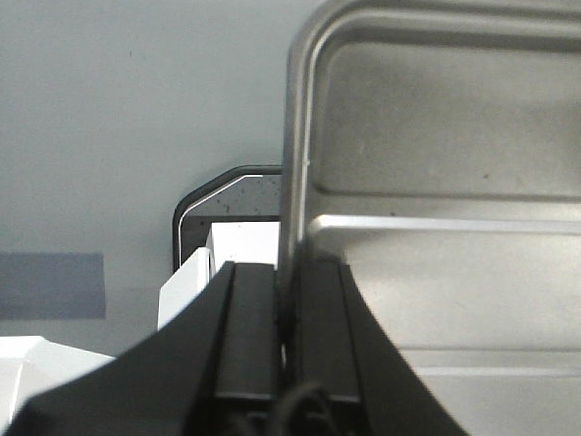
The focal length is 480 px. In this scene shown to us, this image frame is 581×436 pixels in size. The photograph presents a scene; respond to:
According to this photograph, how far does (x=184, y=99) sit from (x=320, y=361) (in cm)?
83.7

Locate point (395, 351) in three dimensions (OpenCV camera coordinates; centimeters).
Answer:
(1.8, 2.3, 8.8)

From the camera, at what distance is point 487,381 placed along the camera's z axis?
0.541ft

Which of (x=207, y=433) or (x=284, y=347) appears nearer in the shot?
(x=207, y=433)

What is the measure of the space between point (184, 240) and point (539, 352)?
2.554ft

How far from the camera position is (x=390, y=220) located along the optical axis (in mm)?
130

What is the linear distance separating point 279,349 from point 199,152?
2.724ft

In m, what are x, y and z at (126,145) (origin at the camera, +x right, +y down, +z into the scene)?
(-0.293, -0.129, 0.858)

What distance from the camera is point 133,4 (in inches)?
35.52

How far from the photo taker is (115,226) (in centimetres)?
93.8

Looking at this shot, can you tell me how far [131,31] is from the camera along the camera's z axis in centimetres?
90.1

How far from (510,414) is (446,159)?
0.106 metres

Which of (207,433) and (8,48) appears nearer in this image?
(207,433)

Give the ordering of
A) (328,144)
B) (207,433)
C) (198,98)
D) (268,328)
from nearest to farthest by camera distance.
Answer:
(207,433) → (268,328) → (328,144) → (198,98)

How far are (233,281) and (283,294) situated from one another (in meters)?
0.012

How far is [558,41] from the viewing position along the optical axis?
0.427 feet

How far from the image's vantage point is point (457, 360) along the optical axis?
15.6cm

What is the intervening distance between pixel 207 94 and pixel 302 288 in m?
0.830

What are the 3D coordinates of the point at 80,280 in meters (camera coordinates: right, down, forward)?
(-0.425, 0.126, 0.990)

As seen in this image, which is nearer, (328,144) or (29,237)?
(328,144)

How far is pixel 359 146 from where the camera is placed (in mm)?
122

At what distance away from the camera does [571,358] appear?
0.162 metres

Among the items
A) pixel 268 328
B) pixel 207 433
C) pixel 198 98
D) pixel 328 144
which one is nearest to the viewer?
pixel 207 433
